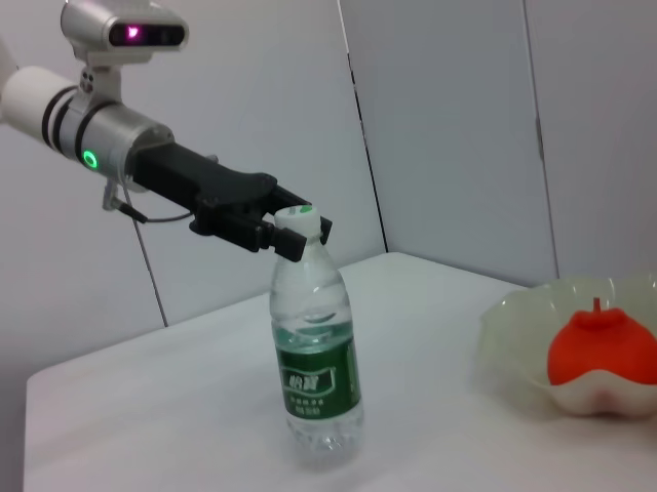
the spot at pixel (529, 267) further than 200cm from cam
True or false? false
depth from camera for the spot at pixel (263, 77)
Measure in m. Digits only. 0.961
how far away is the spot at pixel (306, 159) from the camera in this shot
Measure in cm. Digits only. 101.6
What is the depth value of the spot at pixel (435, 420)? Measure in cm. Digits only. 54.5
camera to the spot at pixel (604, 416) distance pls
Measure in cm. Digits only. 50.2
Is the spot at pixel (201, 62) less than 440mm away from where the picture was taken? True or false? false
